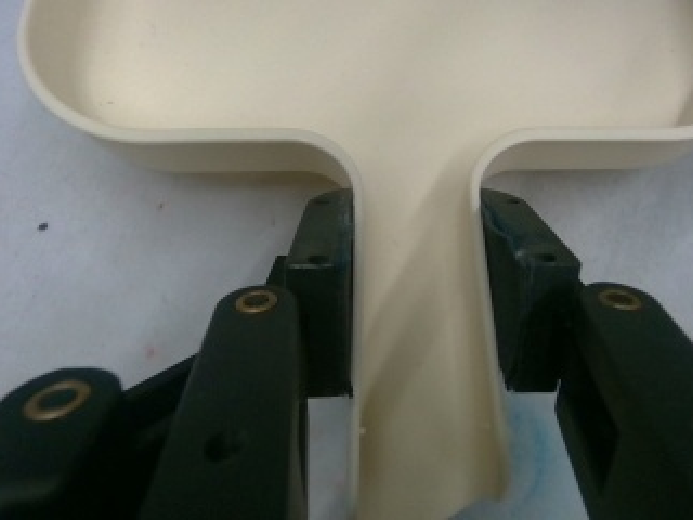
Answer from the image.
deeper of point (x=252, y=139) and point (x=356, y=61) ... point (x=356, y=61)
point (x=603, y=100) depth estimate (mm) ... 112
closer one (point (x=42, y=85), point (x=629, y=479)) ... point (x=629, y=479)
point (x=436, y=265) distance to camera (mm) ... 105
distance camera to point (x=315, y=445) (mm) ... 110
